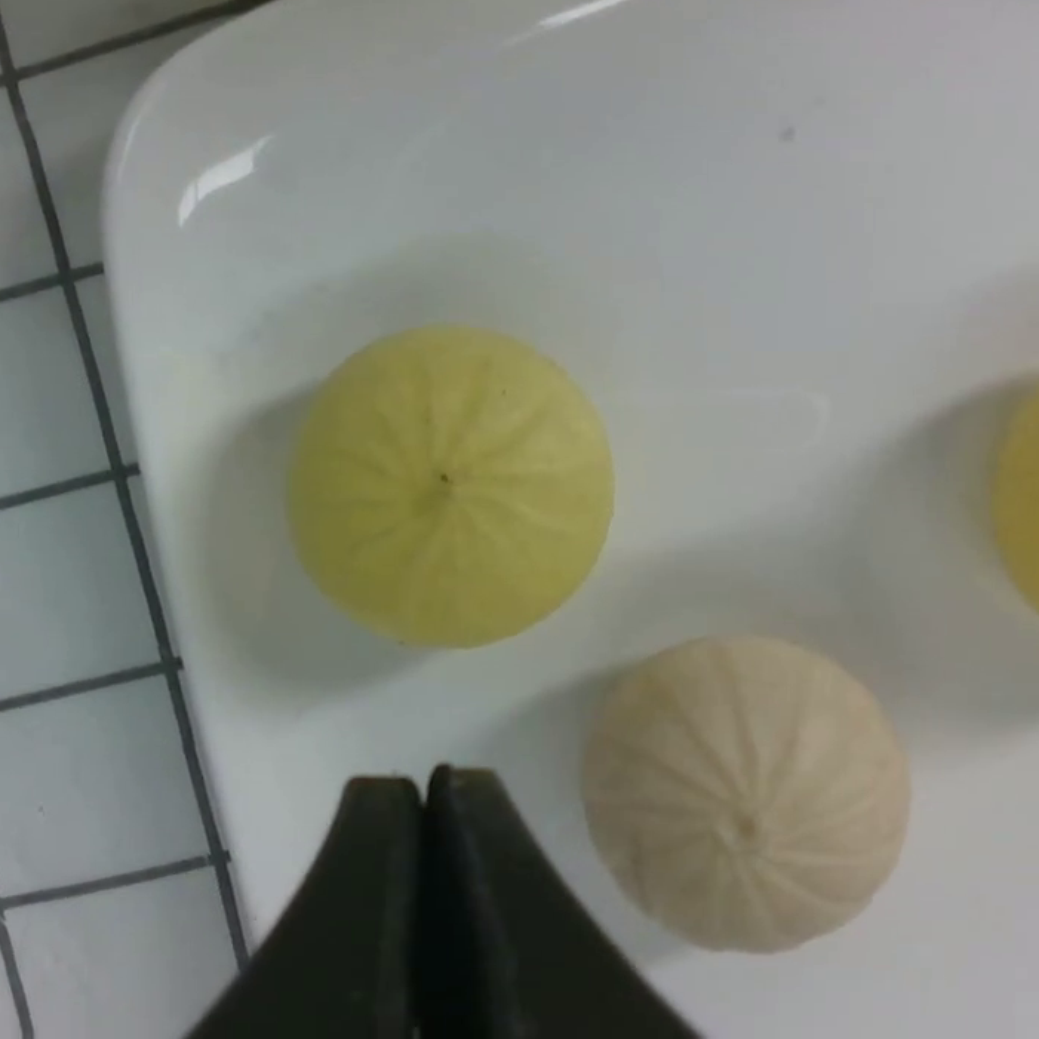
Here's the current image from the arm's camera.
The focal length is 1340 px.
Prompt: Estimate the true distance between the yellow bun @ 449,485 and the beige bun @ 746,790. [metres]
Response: 0.063 m.

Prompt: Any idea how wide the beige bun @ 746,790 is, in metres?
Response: 0.050 m.

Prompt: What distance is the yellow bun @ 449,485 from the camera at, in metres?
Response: 0.205 m.

